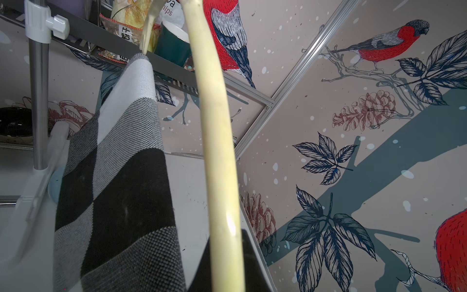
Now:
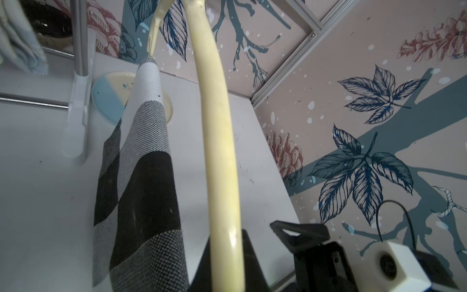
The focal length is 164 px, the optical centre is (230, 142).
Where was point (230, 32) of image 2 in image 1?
[194, 111]
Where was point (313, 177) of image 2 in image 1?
[287, 242]
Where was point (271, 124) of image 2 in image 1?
[244, 185]
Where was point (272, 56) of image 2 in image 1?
[238, 124]
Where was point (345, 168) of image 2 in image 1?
[313, 232]
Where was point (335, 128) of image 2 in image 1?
[297, 188]
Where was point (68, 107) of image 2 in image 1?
[16, 203]
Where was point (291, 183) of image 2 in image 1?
[268, 249]
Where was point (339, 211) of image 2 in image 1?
[316, 283]
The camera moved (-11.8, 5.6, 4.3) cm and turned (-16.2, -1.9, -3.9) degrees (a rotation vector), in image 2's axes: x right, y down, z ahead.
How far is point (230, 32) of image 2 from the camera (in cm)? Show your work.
In image 1: (194, 111)
Lens distortion: small, but non-square pixels can throw off triangulation
Estimated depth ≈ 64.1 cm
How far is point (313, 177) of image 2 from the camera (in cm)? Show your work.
In image 1: (287, 242)
Lens distortion: small, but non-square pixels can throw off triangulation
Estimated depth ≈ 69.1 cm
